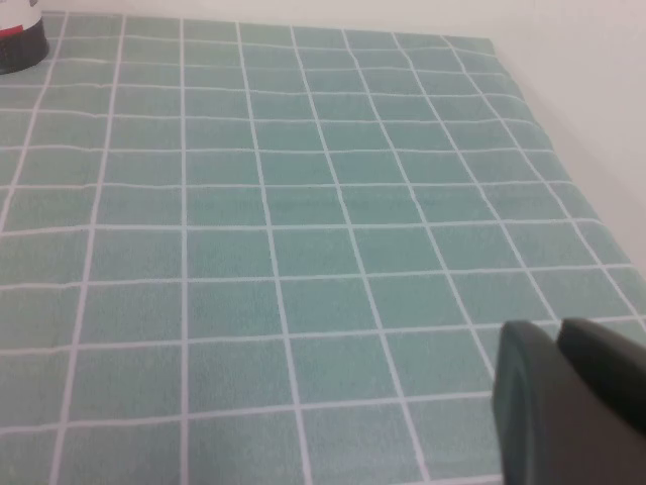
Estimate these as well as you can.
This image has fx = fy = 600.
1. Which is closer to where the photo was taken from, the surface at (x=572, y=382) or the surface at (x=530, y=239)? Tell me briefly.
The surface at (x=572, y=382), it seems.
2. Which is closest to the camera between the surface at (x=63, y=409) and the surface at (x=179, y=42)? Tell me briefly.
The surface at (x=63, y=409), it seems.
3. The surface at (x=179, y=42) from the surface at (x=45, y=36), distance? A rough figure will do. Answer in a sentence.
They're about 4 in apart.
4. What depth does the camera see the surface at (x=45, y=36) at? A rough figure will do. Answer in a sentence.
Its depth is about 18 in.
5. Distance from camera to the surface at (x=400, y=214) minus distance to the surface at (x=95, y=449): what is it? A rough figure will do. Tell me briefly.
Something like 5 in.
